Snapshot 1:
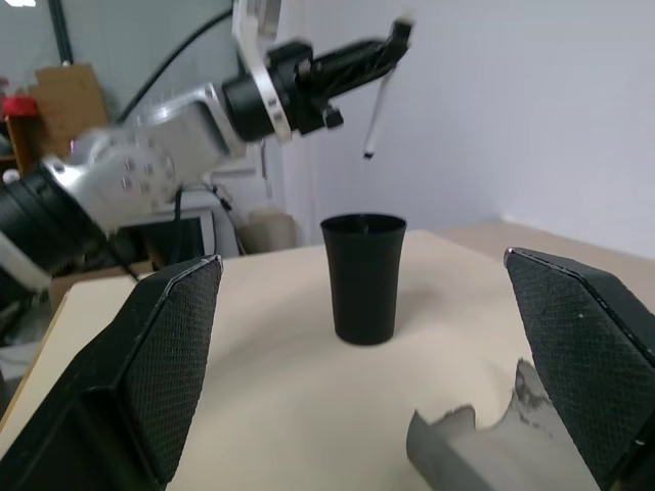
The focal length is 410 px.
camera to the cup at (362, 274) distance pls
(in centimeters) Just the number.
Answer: 35.7
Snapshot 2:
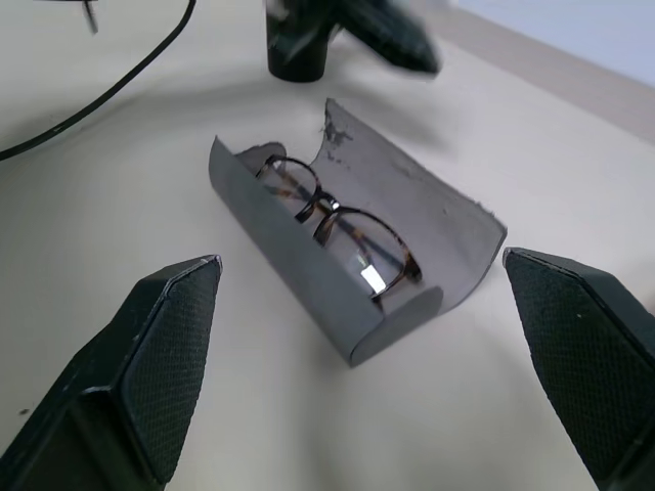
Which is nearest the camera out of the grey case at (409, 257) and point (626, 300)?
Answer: point (626, 300)
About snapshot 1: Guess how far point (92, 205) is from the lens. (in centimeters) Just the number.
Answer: 23.8
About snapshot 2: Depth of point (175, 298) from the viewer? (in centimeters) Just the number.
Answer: 7.4
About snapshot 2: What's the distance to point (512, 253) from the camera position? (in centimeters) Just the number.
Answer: 9.9
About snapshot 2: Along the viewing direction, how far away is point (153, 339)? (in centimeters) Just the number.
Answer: 6.4
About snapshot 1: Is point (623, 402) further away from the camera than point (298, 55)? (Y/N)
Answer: N
